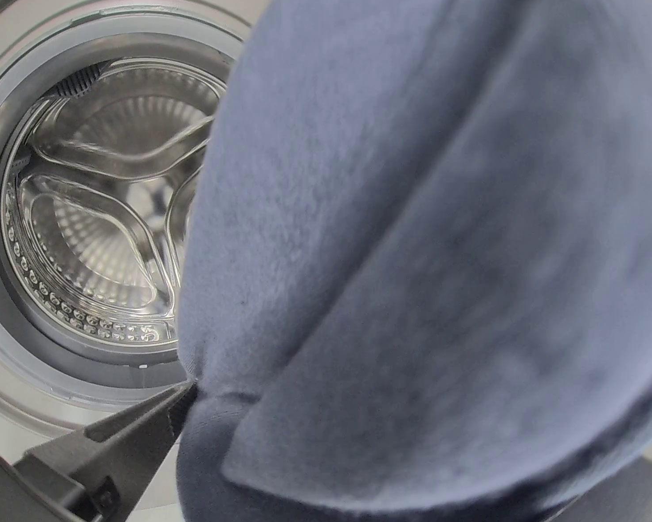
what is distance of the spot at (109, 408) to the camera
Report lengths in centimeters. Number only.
13.0
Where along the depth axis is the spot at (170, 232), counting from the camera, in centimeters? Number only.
36.7
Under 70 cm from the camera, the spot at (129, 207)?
Yes
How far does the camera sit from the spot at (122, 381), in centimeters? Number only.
15.1
